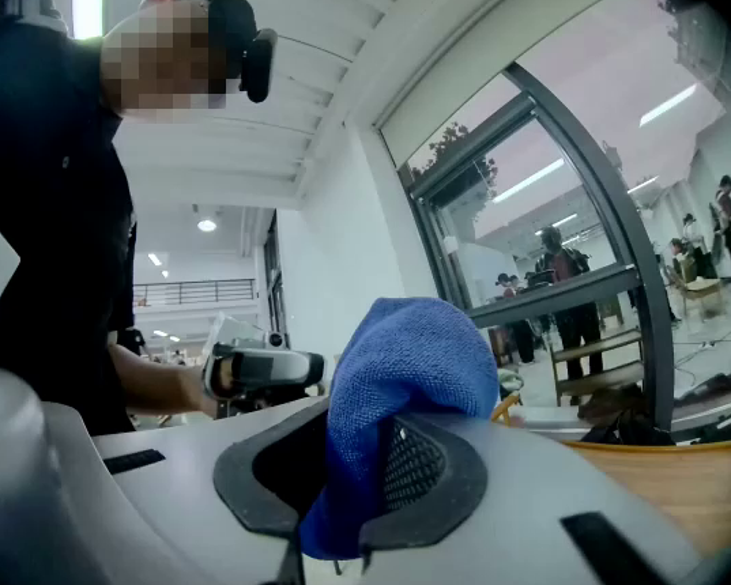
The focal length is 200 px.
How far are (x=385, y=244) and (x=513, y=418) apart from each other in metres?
1.29

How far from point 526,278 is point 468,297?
31.2 cm

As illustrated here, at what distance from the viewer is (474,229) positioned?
99.4 centimetres

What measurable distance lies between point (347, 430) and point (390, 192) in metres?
1.29

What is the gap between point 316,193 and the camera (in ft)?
5.99

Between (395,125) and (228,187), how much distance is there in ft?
5.54

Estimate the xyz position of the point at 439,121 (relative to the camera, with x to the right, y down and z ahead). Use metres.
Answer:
(0.433, -0.977, 0.959)

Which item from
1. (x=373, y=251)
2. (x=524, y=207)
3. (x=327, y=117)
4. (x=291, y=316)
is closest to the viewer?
(x=524, y=207)

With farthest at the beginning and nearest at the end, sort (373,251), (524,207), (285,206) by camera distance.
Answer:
1. (285,206)
2. (373,251)
3. (524,207)

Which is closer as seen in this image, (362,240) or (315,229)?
(362,240)

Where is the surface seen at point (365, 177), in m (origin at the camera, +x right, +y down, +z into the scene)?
(0.006, -0.720, 1.195)

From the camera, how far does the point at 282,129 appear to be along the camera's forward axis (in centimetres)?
149.3

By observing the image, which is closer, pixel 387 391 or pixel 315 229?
pixel 387 391

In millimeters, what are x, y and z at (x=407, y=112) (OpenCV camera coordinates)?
(300, -1213, 1124)

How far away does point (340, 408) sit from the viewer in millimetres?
81

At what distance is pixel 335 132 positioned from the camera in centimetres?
147.3

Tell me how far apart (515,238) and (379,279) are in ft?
2.34

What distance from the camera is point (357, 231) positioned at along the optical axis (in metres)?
1.30

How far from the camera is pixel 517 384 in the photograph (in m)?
1.37

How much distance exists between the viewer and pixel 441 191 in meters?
1.12

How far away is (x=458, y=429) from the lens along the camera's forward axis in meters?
0.06

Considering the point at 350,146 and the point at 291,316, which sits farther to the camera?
the point at 291,316

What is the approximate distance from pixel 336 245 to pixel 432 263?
73.9 cm
